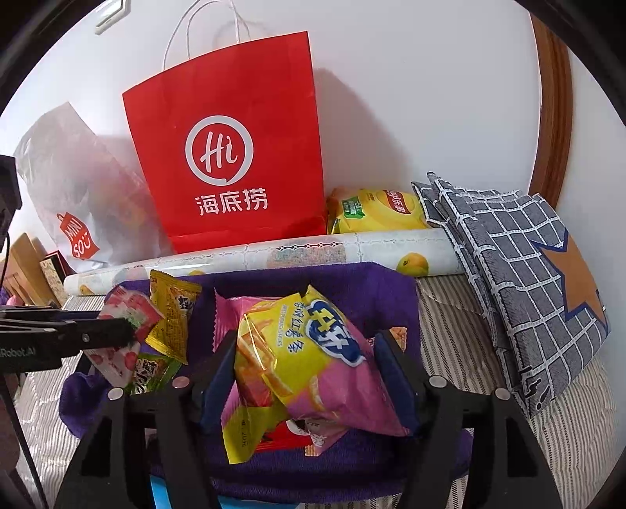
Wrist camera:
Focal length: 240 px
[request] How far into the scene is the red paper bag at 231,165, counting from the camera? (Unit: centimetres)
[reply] 23.8 cm
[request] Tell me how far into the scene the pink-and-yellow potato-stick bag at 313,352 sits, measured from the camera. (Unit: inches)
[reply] 3.5 in
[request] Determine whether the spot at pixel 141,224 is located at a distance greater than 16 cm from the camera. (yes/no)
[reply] yes
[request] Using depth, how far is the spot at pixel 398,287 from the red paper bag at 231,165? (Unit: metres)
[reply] 0.218 m
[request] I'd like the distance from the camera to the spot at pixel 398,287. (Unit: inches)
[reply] 8.8 in
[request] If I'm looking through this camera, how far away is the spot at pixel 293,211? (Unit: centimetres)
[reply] 27.2 cm
